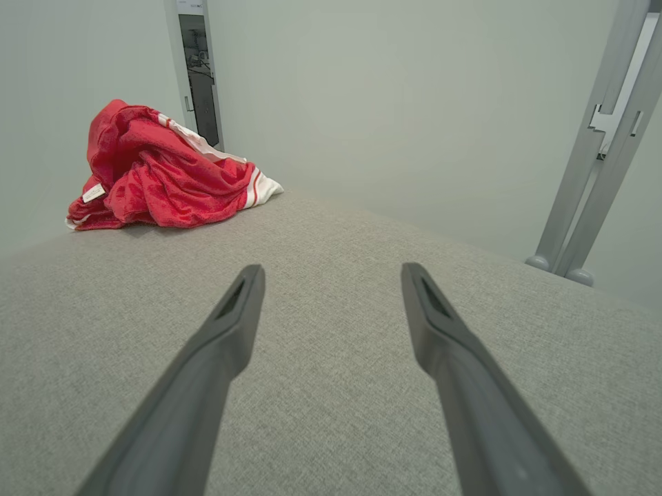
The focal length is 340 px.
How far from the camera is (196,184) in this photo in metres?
0.41

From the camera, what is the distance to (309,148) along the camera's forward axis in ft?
2.96

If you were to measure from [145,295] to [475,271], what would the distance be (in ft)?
1.02

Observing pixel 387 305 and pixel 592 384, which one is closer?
pixel 592 384

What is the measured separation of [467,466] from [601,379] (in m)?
0.22

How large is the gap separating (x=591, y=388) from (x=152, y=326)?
0.31 metres

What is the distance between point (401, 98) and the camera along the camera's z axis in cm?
69.3

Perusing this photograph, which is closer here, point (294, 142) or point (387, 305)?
point (387, 305)

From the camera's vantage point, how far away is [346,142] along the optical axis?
82.1 cm

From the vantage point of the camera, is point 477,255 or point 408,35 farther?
point 408,35

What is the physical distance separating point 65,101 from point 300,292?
728 millimetres

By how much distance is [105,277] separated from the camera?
1.049ft

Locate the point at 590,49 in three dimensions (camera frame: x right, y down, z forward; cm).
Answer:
(37.4, -28.6, 48.5)

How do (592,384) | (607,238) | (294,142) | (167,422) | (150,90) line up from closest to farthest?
(167,422) → (592,384) → (607,238) → (150,90) → (294,142)

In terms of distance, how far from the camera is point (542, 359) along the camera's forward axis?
0.23 metres

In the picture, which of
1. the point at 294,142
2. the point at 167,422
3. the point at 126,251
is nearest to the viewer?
the point at 167,422

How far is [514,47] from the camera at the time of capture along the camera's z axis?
0.54 m

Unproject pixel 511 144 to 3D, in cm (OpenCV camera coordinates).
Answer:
(31.3, -18.0, 59.7)

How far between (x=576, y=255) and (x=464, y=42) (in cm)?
41.7

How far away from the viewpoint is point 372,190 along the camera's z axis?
2.705ft

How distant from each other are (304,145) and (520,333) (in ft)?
2.51

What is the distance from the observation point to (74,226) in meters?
0.43

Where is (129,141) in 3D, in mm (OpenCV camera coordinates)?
(-240, -127, 395)
